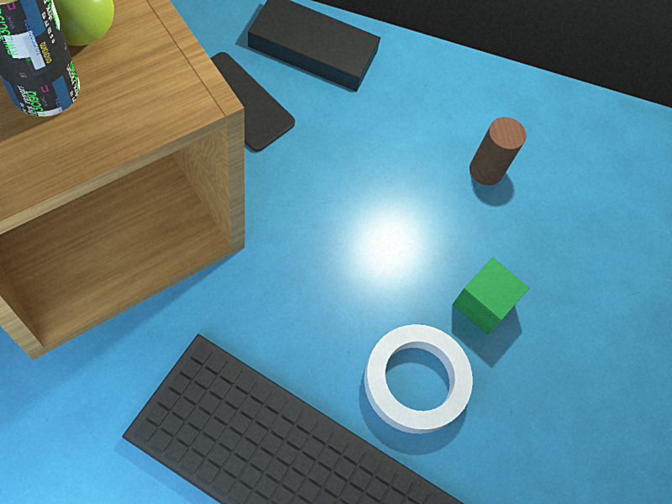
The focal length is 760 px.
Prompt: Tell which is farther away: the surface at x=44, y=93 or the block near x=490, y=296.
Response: block near x=490, y=296

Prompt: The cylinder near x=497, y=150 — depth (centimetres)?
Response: 87.2

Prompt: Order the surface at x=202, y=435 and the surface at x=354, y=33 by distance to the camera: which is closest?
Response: surface at x=202, y=435

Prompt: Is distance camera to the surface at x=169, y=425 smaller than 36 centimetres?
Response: no

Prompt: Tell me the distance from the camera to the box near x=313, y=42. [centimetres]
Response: 96.4

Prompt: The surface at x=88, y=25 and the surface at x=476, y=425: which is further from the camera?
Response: surface at x=476, y=425

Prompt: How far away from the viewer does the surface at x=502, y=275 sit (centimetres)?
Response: 83.6

